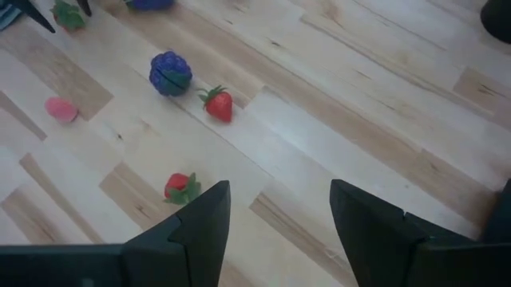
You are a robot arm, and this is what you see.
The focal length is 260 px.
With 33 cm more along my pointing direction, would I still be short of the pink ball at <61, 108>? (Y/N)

N.

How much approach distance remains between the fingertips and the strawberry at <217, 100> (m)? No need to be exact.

0.20 m.

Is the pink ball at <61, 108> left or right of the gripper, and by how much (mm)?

248 mm to the left.

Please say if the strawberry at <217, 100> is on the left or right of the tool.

Left.

